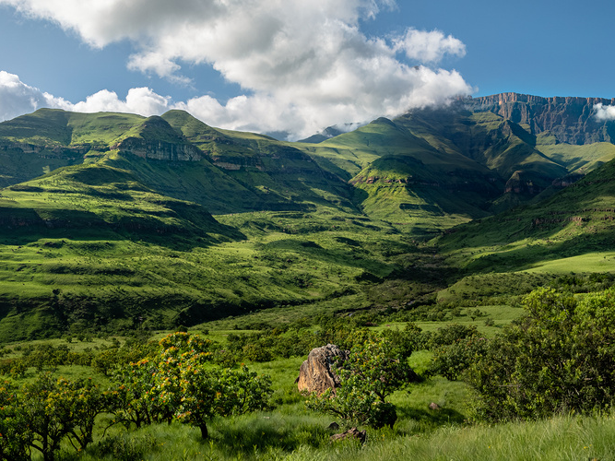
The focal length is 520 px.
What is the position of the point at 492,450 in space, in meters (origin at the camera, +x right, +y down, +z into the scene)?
(2.37, 2.96, 7.39)

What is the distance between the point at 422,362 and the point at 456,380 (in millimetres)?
4875

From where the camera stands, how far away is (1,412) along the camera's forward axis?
48.6 ft

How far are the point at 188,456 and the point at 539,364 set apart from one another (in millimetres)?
13764

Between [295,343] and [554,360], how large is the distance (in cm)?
4263

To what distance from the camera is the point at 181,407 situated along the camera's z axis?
16.5 meters

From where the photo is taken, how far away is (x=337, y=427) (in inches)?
780

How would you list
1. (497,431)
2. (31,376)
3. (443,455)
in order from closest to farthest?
(443,455), (497,431), (31,376)

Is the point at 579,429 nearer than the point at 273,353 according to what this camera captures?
Yes

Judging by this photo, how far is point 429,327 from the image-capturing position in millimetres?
75250

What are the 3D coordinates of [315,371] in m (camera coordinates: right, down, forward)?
(0.11, 9.03, 33.48)

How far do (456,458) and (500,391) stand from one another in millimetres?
17513

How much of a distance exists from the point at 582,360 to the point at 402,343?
2374cm

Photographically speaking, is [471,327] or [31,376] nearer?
[31,376]

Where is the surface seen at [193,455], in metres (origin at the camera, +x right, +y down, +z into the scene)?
(-3.87, 7.28, 16.31)

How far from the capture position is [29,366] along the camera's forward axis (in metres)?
57.8

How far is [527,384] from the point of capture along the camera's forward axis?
70.3 feet

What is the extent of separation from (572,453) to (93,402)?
59.2 ft

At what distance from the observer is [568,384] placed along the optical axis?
800 inches

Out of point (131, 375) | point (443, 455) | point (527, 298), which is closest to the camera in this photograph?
point (443, 455)

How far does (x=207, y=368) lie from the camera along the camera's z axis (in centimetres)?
2887

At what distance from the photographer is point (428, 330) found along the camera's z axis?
2740 inches
